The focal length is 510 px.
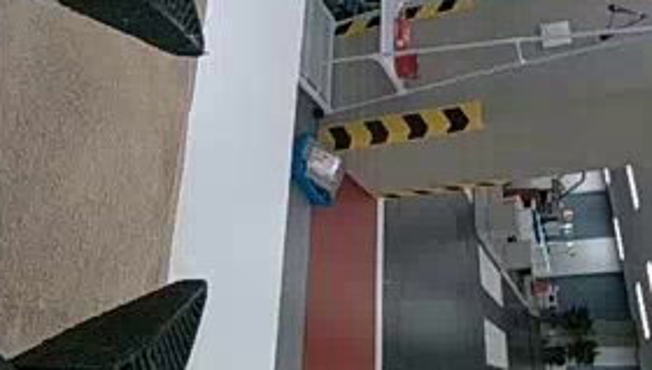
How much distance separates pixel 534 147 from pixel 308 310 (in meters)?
1.338

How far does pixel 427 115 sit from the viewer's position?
7.388ft

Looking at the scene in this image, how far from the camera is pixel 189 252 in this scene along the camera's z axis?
405 mm

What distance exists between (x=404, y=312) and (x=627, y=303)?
11.767 m

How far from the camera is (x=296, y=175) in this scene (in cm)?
221.7

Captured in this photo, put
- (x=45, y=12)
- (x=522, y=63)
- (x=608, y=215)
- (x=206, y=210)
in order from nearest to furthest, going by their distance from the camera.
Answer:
(x=45, y=12), (x=206, y=210), (x=522, y=63), (x=608, y=215)

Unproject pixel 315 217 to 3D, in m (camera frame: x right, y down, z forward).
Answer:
(-0.044, 0.161, 2.572)

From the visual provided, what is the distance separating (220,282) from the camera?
43.4 centimetres

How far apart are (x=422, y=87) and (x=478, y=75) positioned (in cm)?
26.0

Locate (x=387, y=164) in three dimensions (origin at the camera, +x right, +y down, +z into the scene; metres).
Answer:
(0.326, -0.110, 2.622)

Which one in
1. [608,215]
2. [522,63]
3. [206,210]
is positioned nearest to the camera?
[206,210]

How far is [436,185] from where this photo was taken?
9.285 ft

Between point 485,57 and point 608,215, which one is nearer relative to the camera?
point 485,57

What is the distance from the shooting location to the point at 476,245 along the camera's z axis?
6483 millimetres

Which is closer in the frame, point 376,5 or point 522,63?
point 522,63

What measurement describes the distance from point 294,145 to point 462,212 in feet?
13.746

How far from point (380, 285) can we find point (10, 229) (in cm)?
311.4

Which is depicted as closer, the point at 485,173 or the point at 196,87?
the point at 196,87

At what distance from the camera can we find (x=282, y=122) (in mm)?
557

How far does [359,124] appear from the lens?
7.832ft

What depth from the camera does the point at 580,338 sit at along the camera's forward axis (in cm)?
1288.1

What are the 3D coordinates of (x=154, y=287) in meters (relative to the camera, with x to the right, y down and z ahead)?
(-0.108, 0.066, 0.347)

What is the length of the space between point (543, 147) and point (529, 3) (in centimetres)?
69.2
